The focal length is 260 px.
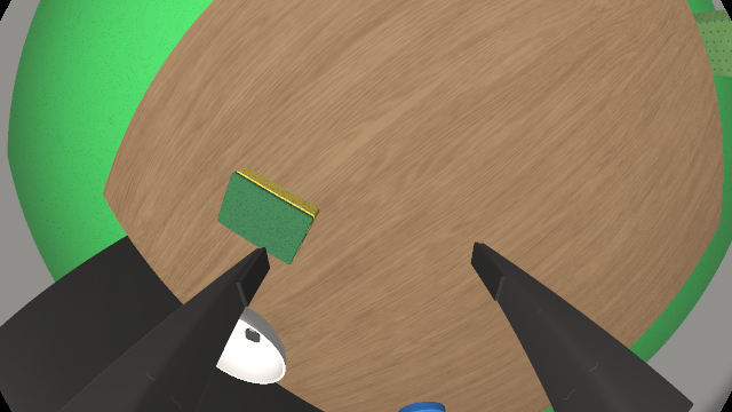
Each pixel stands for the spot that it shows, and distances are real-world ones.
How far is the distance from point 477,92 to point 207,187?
0.291 meters

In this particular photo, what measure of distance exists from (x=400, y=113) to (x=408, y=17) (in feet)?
0.304

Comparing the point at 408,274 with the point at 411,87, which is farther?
the point at 408,274

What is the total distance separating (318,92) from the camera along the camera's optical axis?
20.9cm

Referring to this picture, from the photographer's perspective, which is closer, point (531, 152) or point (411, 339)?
point (531, 152)

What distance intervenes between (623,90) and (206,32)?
1.614ft

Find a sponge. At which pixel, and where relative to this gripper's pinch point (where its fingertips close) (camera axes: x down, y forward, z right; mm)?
(267,214), offset (-15, 106, -90)

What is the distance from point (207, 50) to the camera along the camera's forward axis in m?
0.196

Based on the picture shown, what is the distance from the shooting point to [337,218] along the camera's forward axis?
24.6 cm

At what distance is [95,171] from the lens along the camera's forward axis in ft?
3.158

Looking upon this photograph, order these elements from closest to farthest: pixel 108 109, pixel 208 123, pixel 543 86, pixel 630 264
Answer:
pixel 543 86 → pixel 208 123 → pixel 630 264 → pixel 108 109

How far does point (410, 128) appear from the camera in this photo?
21.6 centimetres

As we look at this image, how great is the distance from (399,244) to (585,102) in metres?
0.263

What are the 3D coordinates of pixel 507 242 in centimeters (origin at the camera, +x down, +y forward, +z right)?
(3.9, 24.5, 15.3)

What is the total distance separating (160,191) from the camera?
0.248m

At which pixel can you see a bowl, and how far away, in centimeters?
(254, 354), 30.8 centimeters

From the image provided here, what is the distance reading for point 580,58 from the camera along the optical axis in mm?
175

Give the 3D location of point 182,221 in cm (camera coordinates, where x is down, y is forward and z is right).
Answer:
(1.9, 25.9, -22.7)

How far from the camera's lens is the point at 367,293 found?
27.3cm
